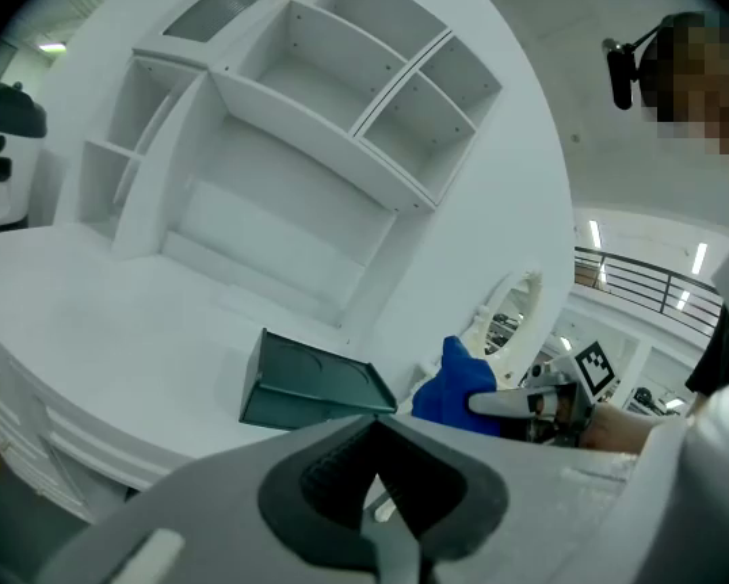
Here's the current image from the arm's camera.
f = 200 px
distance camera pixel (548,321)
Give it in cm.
128.2 cm

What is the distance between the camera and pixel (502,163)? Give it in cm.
80.9 cm

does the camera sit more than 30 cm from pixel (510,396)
no

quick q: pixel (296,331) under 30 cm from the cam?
no

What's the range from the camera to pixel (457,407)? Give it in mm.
203 mm

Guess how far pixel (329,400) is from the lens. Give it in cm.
26.9 cm

